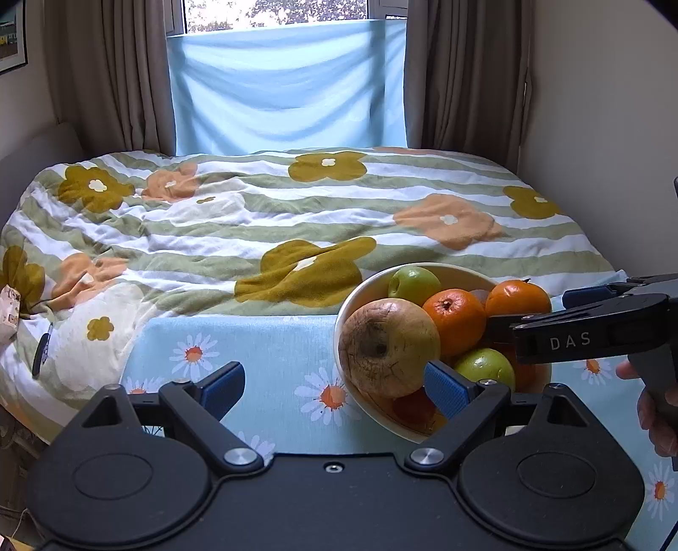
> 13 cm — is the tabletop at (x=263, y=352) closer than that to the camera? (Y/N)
N.
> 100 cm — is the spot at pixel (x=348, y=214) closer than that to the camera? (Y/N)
Y.
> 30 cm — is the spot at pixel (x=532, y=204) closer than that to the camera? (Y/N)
N.
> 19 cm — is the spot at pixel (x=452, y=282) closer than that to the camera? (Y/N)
N.
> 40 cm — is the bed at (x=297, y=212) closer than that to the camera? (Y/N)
N.
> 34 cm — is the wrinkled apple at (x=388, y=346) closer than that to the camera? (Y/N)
Y.
